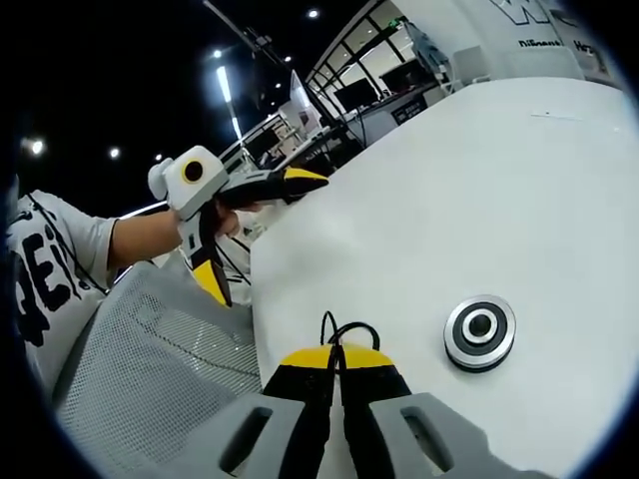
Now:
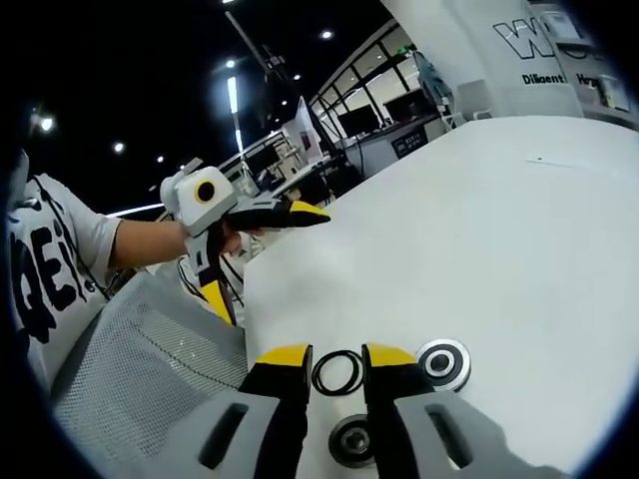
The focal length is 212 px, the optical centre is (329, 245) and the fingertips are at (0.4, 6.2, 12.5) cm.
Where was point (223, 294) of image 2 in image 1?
[216, 274]
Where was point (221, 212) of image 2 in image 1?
[212, 191]
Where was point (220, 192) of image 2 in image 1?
[209, 170]
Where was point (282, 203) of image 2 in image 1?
[275, 172]
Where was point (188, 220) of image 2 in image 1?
[178, 204]
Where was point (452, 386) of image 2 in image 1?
[496, 356]
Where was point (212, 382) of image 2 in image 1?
[217, 371]
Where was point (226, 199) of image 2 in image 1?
[216, 177]
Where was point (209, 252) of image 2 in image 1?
[202, 234]
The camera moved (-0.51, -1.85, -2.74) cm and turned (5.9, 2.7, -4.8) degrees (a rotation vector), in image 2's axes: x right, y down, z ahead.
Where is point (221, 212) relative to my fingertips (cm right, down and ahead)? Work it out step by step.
Match in image 1: (212, 191)
Lens distortion: too large to triangulate
Depth by eye ~ 23.9 cm
Right of the camera ~ -13.6 cm
Down from the camera ~ -4.2 cm
Offset = (right, down, depth) - fingertips = (-13.6, -4.2, 23.9) - (0.4, 6.2, 12.5) = (-14.0, -10.4, 11.4) cm
Between the fingers? no
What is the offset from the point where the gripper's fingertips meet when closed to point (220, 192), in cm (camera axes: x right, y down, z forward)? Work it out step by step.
Match in image 1: (209, 170)
Lens distortion: too large to triangulate
Depth by eye ~ 22.7 cm
Right of the camera ~ -13.3 cm
Down from the camera ~ -6.4 cm
Offset = (right, down, depth) - fingertips = (-13.3, -6.4, 22.7) - (0.4, 6.2, 12.5) = (-13.7, -12.6, 10.2) cm
Between the fingers? no
